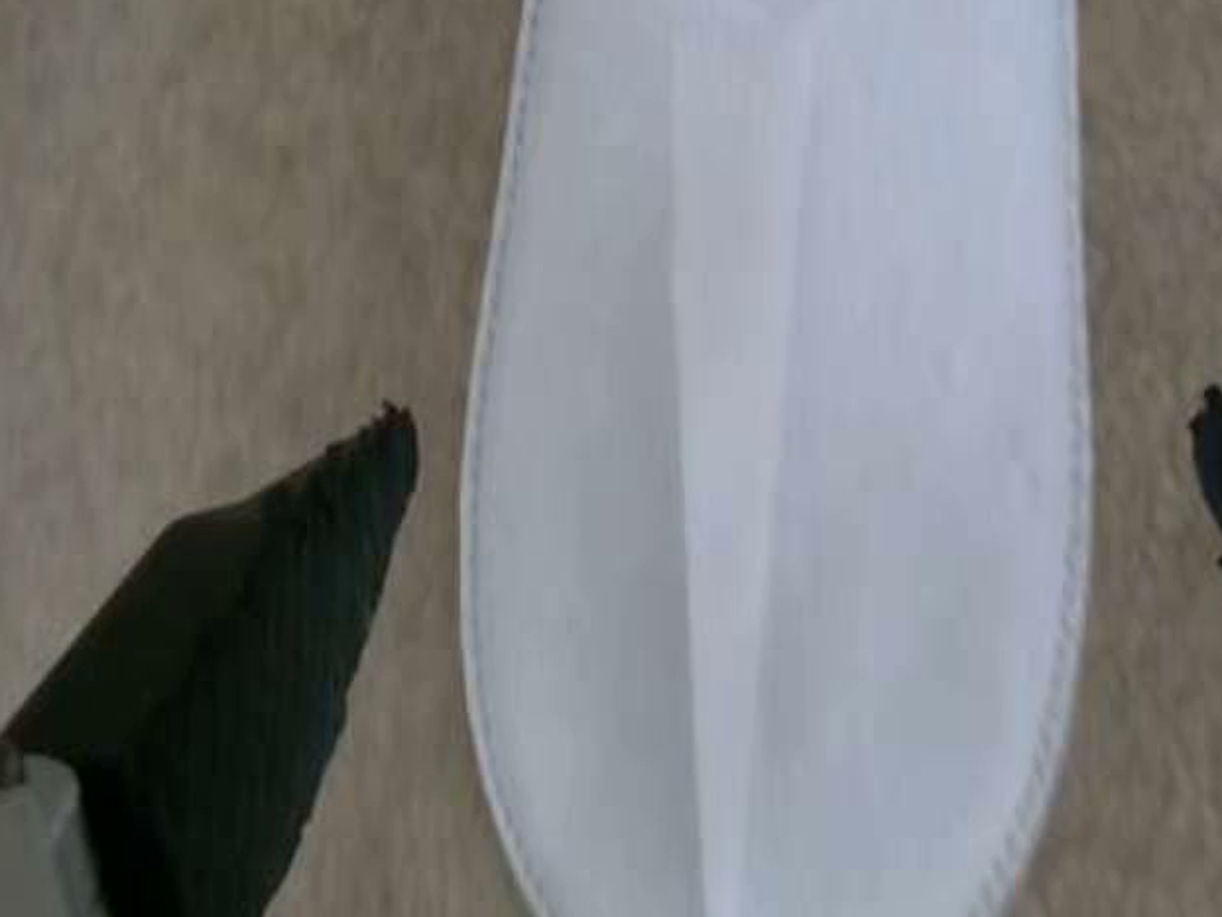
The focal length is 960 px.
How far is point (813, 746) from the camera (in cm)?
17.3
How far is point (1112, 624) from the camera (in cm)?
17.0
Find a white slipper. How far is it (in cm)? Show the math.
Position in the image: (774, 457)
Opposite edges: (473, 399), (1087, 399)
Size in pixels = 1087 − 473 = 614 px
Actual size ≈ 11.0 cm
Distance = focal length × actual size ÷ size in pixels = 960 × 11.0 ÷ 614 = 17.2 cm
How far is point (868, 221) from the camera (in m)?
0.17
